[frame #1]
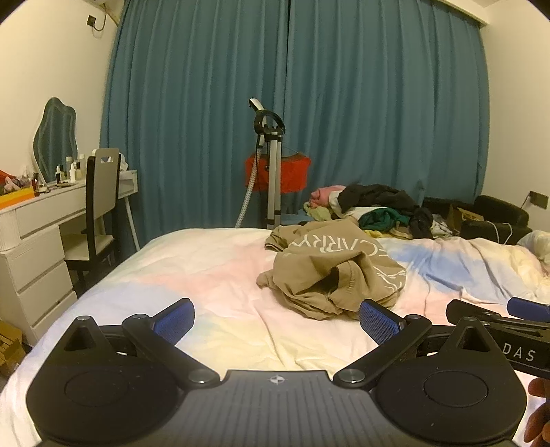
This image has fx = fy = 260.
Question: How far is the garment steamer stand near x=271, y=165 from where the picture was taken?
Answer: 3.9 feet

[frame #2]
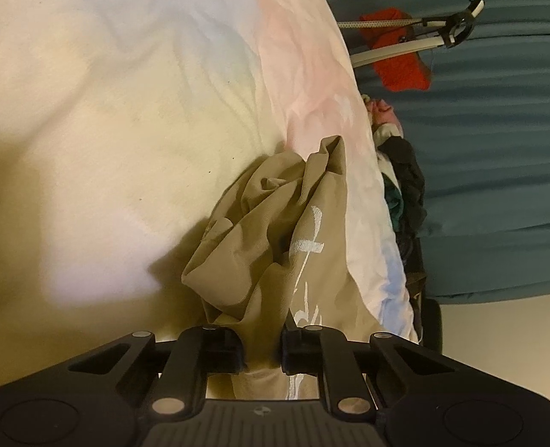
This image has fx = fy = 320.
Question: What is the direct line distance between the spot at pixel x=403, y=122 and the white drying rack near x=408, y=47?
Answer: 2.3 feet

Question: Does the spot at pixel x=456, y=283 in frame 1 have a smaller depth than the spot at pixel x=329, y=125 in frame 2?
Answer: no

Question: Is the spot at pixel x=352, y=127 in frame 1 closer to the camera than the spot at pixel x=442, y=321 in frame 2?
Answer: yes

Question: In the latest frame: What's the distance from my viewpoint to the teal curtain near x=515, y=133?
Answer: 4.3 feet

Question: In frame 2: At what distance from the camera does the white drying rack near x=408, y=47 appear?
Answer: 2.9 feet

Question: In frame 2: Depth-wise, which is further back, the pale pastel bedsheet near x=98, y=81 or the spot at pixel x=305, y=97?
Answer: the spot at pixel x=305, y=97

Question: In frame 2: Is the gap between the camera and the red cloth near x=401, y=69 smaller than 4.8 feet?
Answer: yes

